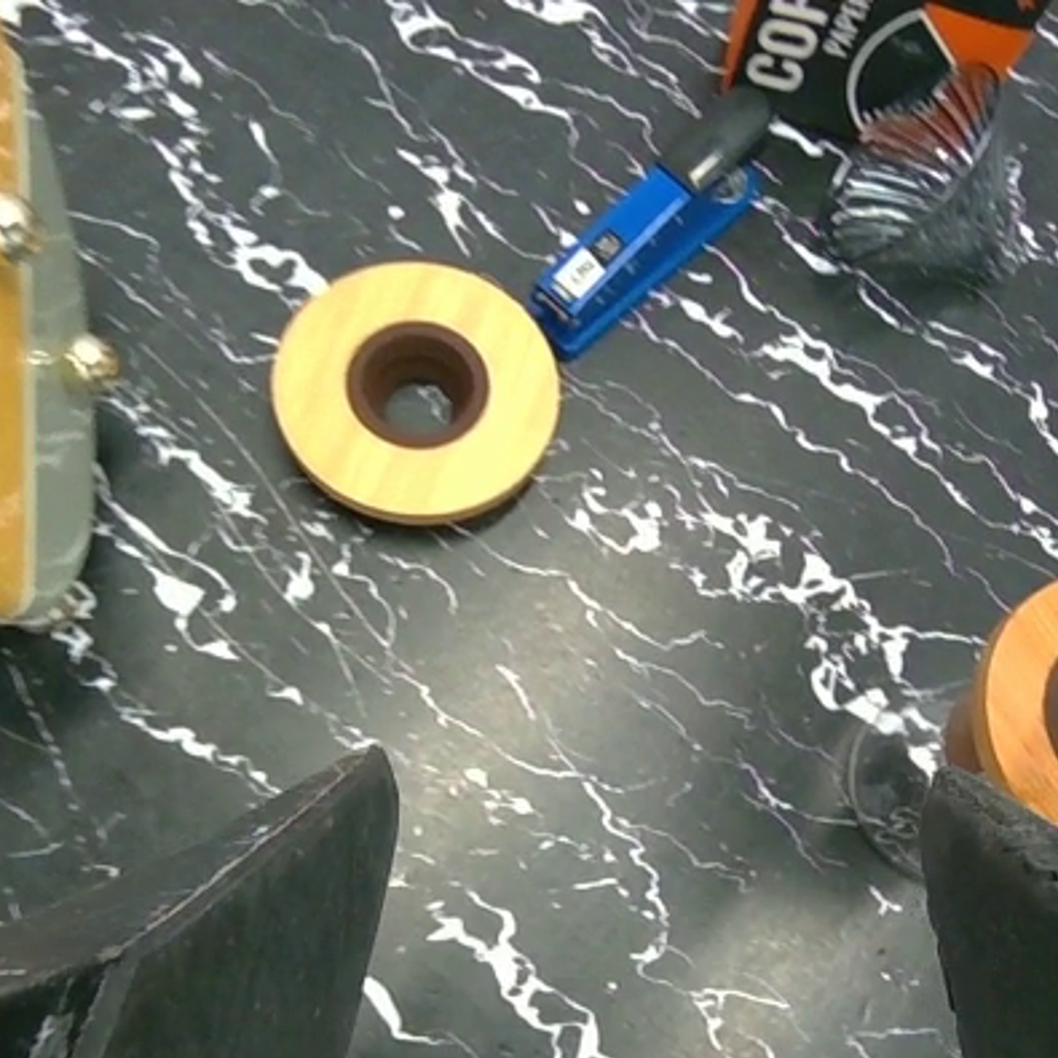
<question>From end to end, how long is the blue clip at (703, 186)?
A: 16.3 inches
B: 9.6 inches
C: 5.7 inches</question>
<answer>C: 5.7 inches</answer>
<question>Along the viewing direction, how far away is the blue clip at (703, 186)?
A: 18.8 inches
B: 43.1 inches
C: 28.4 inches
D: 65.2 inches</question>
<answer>A: 18.8 inches</answer>
